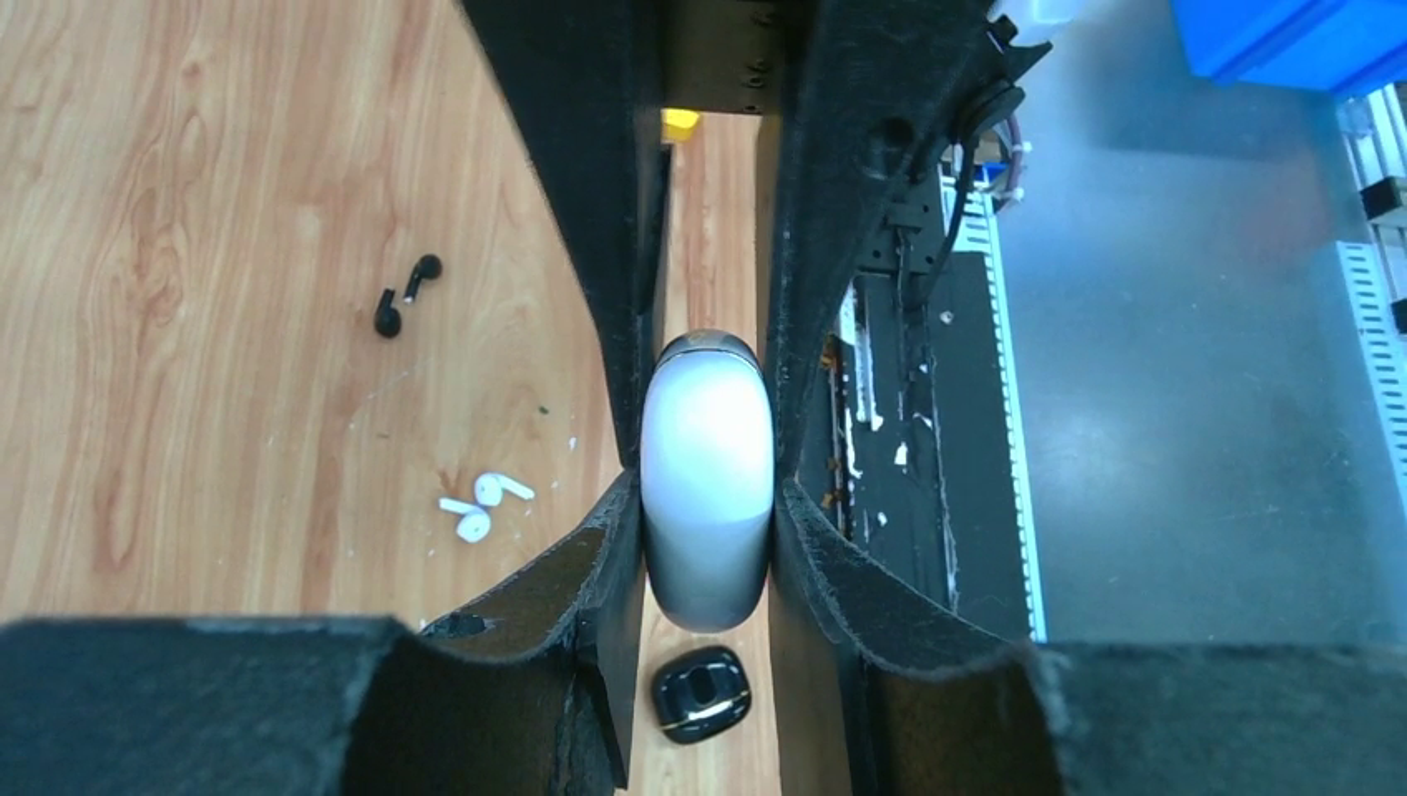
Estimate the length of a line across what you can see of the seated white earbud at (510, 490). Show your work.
Actual span: about 3.0 cm
Opposite edges: (475, 490), (531, 490)
Span in pixels = 531 - 475 = 56 px
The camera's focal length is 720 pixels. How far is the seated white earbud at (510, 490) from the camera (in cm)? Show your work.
Depth = focal length * actual span / span in pixels = 720 * 3.0 / 56 = 38.6 cm
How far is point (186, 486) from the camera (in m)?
0.366
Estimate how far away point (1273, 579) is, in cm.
50.6
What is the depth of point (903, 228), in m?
0.496
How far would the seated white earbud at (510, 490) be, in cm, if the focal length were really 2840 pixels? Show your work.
Depth = focal length * actual span / span in pixels = 2840 * 3.0 / 56 = 152.1 cm
